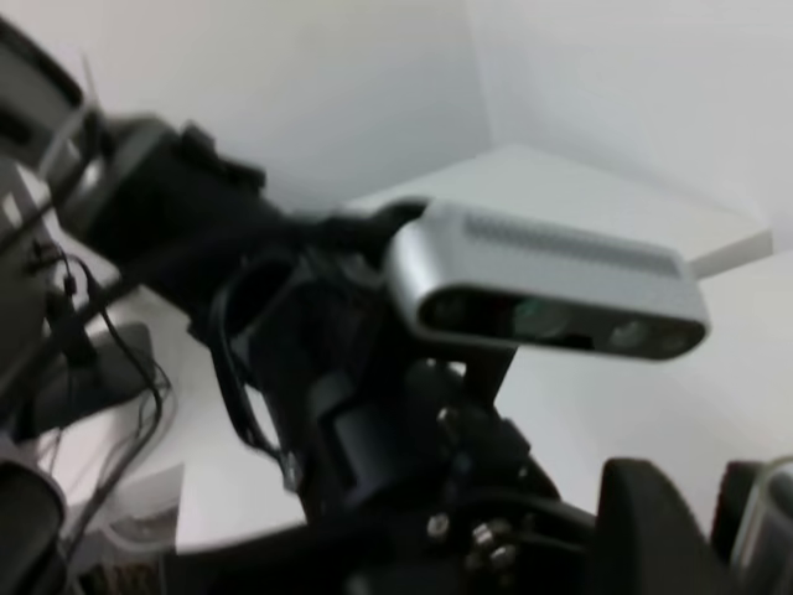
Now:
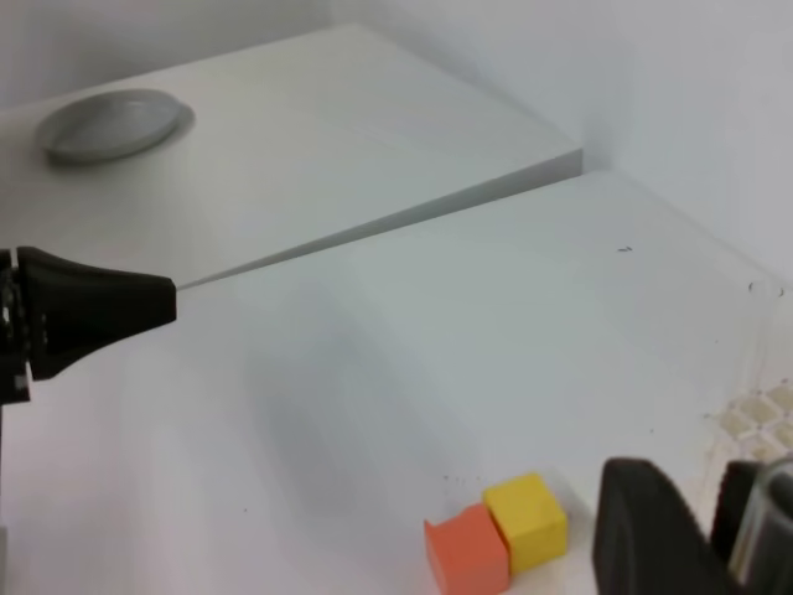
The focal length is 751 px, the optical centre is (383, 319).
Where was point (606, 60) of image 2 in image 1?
[782, 130]
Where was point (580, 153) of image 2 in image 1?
[769, 233]
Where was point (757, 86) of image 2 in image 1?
out of view
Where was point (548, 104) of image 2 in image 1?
[723, 187]
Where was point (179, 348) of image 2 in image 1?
hidden
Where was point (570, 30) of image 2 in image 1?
[738, 107]
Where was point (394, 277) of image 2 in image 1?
[561, 375]
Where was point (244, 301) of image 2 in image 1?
hidden
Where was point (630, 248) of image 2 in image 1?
out of view
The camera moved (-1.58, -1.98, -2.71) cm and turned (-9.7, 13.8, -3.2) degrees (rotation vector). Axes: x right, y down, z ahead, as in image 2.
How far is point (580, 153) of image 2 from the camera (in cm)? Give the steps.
Same point in image 1: (769, 233)
Lens distortion: small
With the camera's turn undone = (769, 233) rotated by (9.7, -13.8, 3.2) degrees = (577, 129)
Shift in y = 129 - 153 = -24 px
Pixels from centre = 129 - 319 = -190 px
Depth = (focal length * move down - pixels from centre * move ahead) / shift = (751 * (-1.98) - (-190) * (-2.71)) / (-24) = (-1486.98 - 514.9) / (-24) = -2001.88 / (-24) = 83.4 cm
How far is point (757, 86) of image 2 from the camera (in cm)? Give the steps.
Same point in image 1: out of view, so can't triangulate
Estimated depth ≈ 57.8 cm
